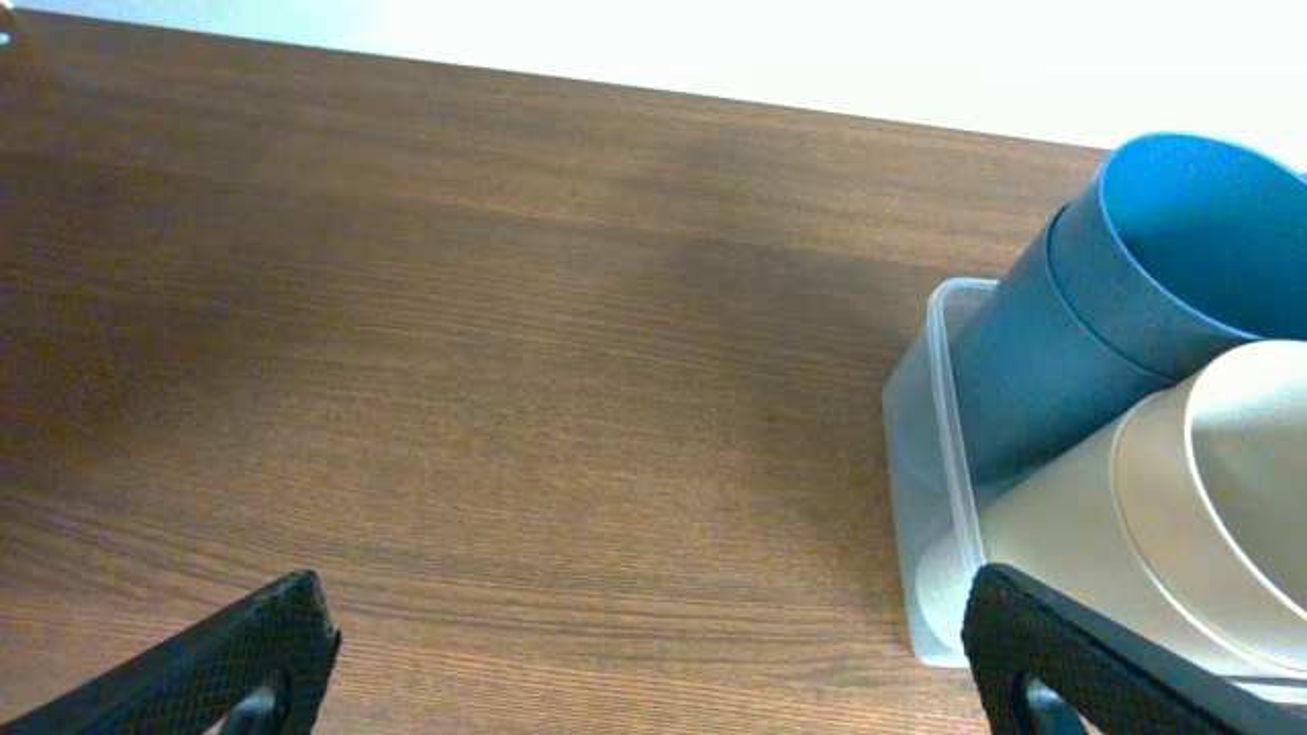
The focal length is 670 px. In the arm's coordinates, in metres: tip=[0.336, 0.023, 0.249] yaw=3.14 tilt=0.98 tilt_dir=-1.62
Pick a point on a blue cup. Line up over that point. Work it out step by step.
Blue cup: at (1177, 252)
Where the gripper would land: (615, 703)
Gap right in the picture ~ 0.219 m
Gap up in the picture ~ 0.157 m
Picture right, in the arm's axes = (cos(yaw), sin(yaw)) = (cos(3.14), sin(3.14)) = (-1.000, 0.002)
Picture up, in the arm's axes = (-sin(yaw), cos(yaw)) = (-0.002, -1.000)
Move = gap right * picture right + gap up * picture up = 0.219 * (-1.000, 0.002) + 0.157 * (-0.002, -1.000) = (-0.219, -0.157) m
New position = tip + move = (0.336, 0.023) + (-0.219, -0.157) = (0.117, -0.134) m
Distance to move = sqrt((-0.219)**2 + (-0.157)**2) = 0.269 m
Already lined up (within 0.02 m)? 0.269 >= 0.02, so no
